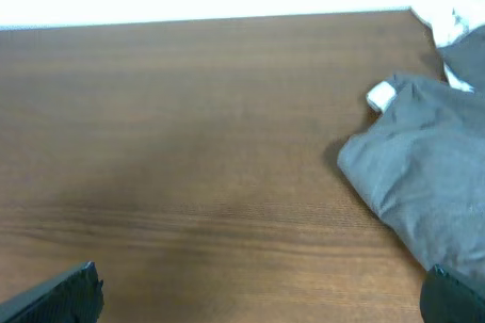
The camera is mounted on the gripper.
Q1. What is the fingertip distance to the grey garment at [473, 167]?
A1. 256 mm.

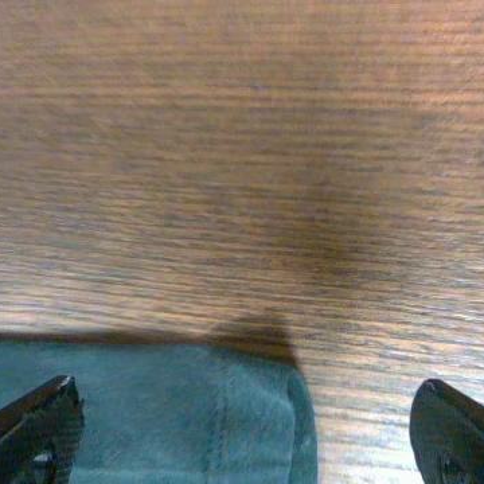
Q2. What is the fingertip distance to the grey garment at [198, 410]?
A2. 40 mm.

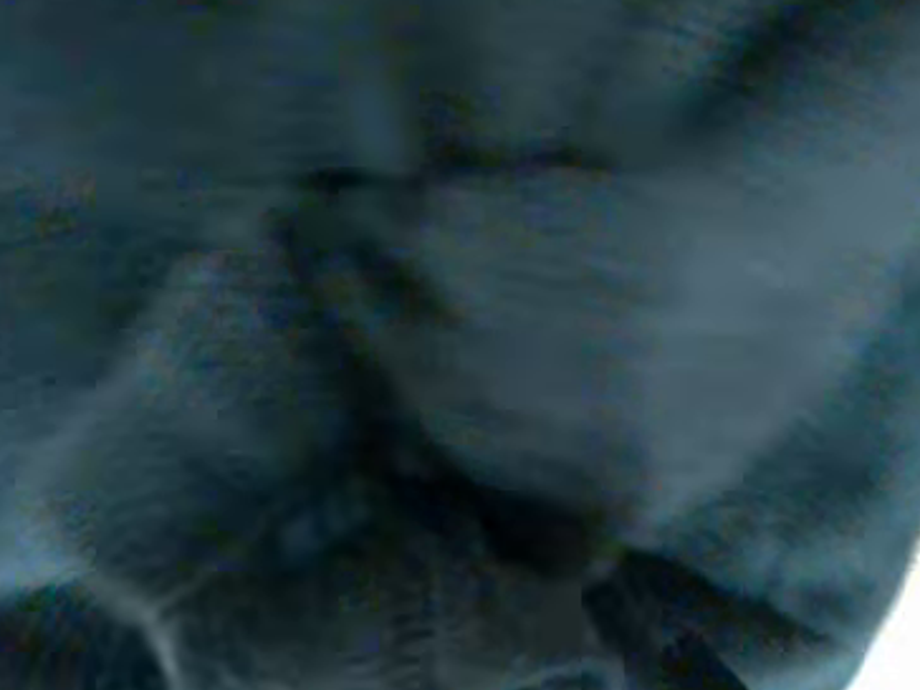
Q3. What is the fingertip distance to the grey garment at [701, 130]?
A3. 69 mm.

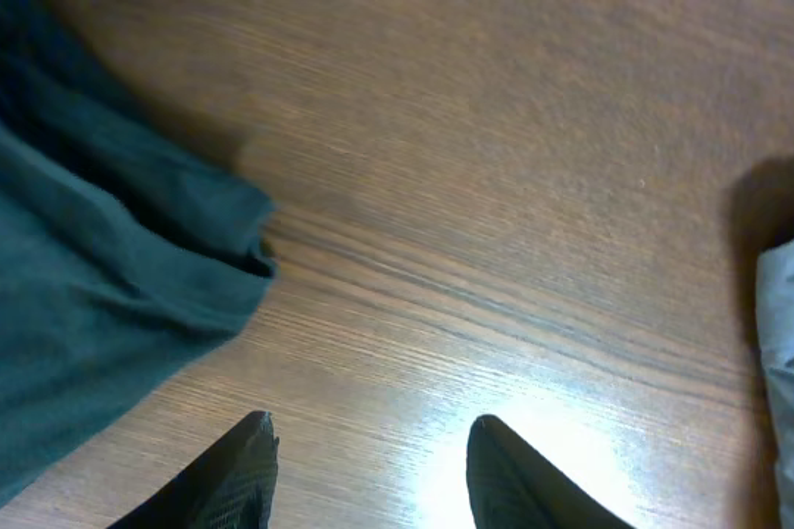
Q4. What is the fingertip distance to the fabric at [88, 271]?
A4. 187 mm.

